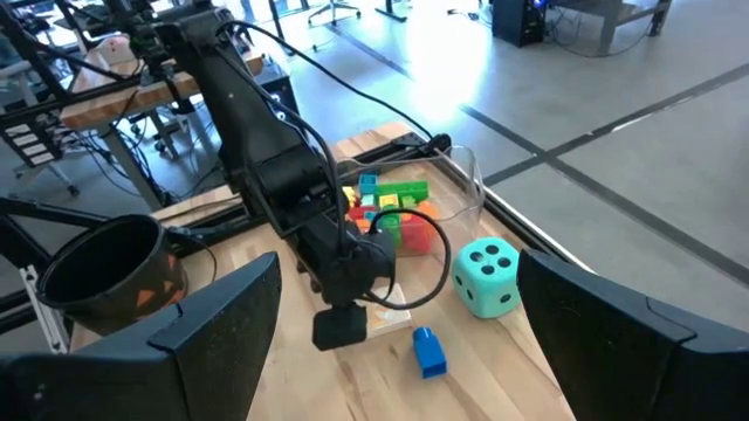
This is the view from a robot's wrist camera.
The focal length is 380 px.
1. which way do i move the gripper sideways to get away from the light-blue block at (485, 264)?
left
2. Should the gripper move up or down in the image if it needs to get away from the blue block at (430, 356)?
up
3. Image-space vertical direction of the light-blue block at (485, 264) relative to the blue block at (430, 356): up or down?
up
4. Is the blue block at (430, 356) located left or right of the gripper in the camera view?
right
